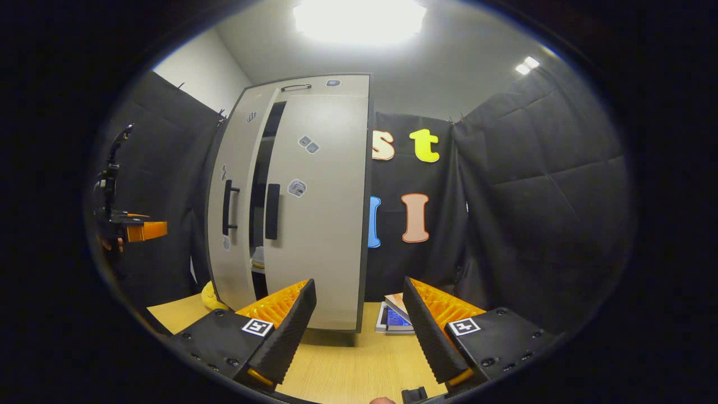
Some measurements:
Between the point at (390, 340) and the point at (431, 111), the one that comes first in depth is the point at (390, 340).
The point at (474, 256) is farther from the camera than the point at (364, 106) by 41.2 cm.
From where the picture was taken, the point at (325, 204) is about 41.0 cm away.
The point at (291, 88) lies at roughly 47.1 cm from the camera.
